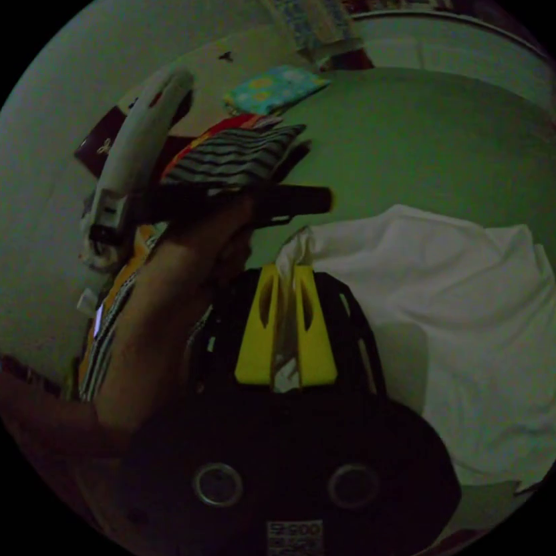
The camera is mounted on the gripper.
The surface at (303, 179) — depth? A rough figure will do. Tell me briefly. 41 centimetres, roughly.
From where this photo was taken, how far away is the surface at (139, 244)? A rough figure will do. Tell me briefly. Roughly 80 centimetres.
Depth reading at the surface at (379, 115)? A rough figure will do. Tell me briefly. 41 centimetres.
